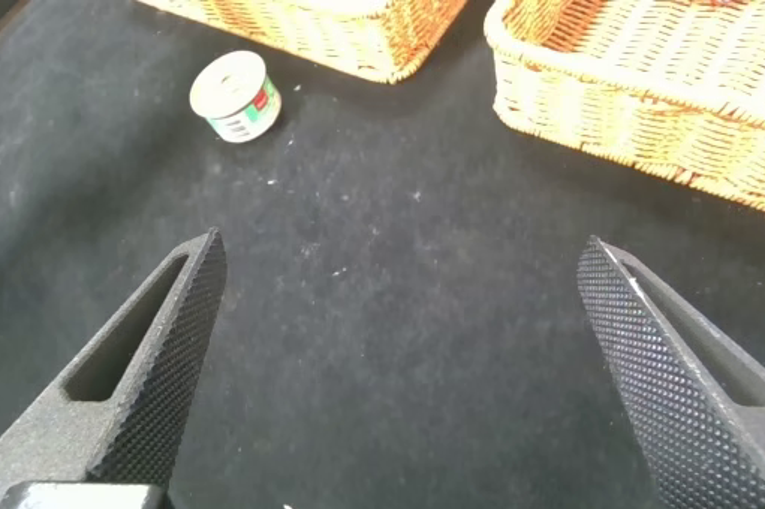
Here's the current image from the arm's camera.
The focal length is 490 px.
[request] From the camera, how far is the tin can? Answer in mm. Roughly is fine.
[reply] around 378 mm
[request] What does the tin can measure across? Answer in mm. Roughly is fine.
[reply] around 62 mm
